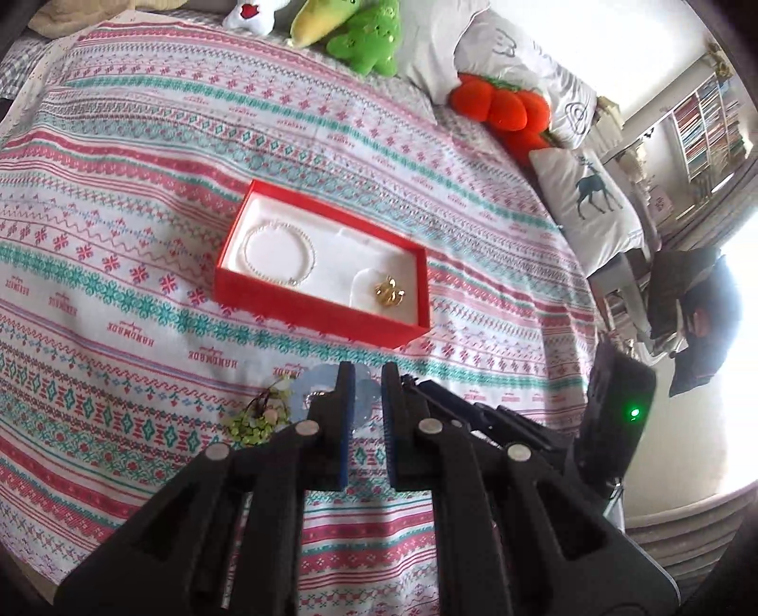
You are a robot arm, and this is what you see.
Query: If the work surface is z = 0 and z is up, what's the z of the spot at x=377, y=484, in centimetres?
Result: 1.5
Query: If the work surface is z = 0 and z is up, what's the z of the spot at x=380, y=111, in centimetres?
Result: 2.0
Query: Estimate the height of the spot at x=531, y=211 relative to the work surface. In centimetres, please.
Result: 6.0
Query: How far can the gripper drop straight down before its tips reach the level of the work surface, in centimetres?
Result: 11.2
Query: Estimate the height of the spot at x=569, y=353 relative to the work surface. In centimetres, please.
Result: 4.5
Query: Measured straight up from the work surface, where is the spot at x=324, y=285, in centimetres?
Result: 2.3
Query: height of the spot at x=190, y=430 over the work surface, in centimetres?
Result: 0.0
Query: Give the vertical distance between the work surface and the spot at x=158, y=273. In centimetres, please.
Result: 0.0
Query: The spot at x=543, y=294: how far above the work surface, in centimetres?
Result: 1.6
